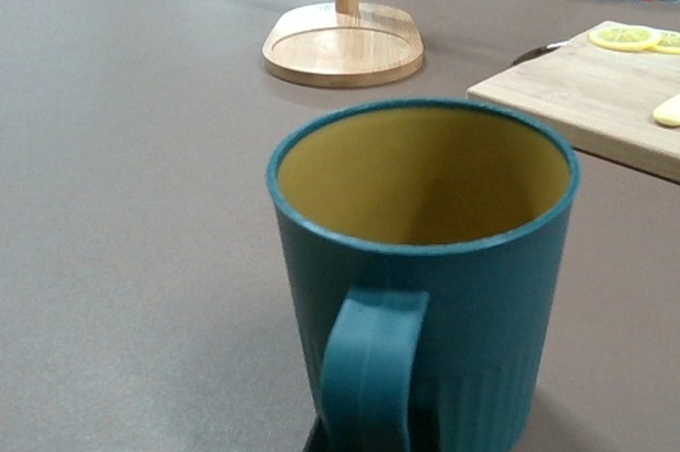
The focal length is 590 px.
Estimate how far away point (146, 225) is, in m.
0.30
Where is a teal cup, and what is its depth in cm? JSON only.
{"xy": [421, 208], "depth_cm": 19.8}
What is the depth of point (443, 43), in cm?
55.3
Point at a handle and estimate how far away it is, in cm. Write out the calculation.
Pixel: (368, 363)
Edges: (322, 413), (407, 420)
Span in the image = √((407 - 322)² + (420 - 413)²) = 85 px
Real span ≈ 1.7 cm
Distance from the camera = focal length · real span / span in the image = 590 · 1.7 / 85 = 11.8 cm
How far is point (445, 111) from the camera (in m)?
0.18
